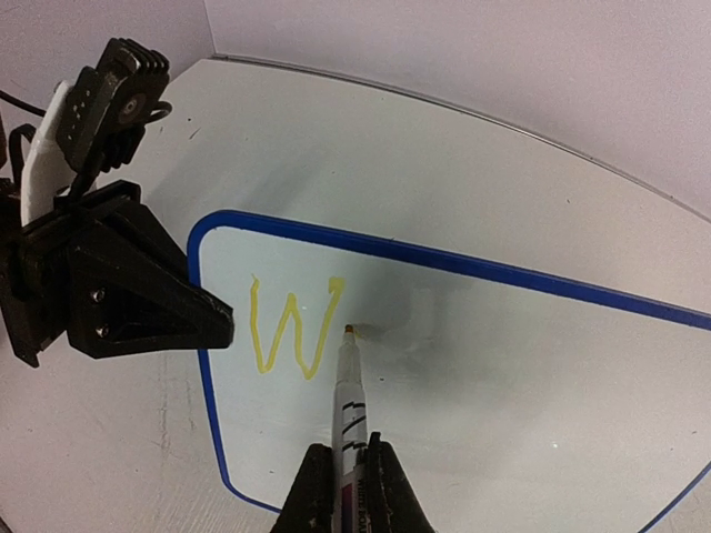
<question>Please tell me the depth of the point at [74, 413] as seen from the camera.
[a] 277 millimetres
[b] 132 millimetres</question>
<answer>a</answer>
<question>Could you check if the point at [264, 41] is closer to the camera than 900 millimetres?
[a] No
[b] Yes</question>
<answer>b</answer>
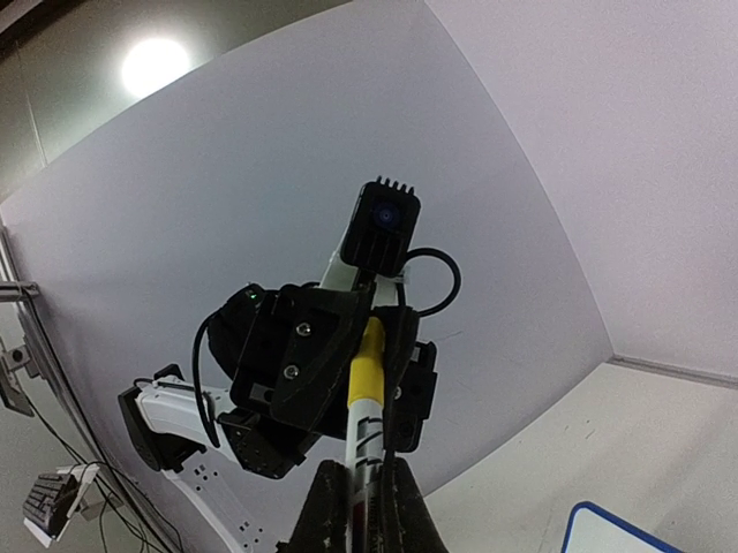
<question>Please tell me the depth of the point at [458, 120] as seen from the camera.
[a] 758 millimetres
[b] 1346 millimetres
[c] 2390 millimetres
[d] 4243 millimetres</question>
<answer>a</answer>
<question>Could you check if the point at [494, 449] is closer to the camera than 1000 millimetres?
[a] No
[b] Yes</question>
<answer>b</answer>
